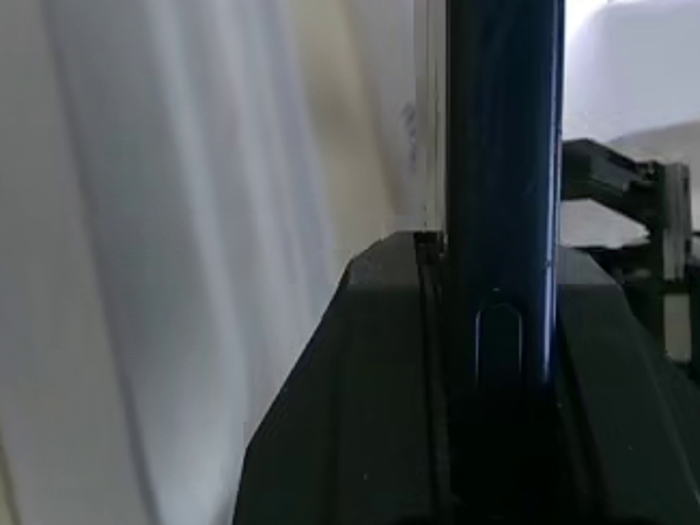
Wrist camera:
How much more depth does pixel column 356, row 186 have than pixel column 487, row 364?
About 254 millimetres.
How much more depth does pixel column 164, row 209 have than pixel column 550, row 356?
About 109 millimetres.
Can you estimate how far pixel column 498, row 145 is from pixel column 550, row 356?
About 17 millimetres.
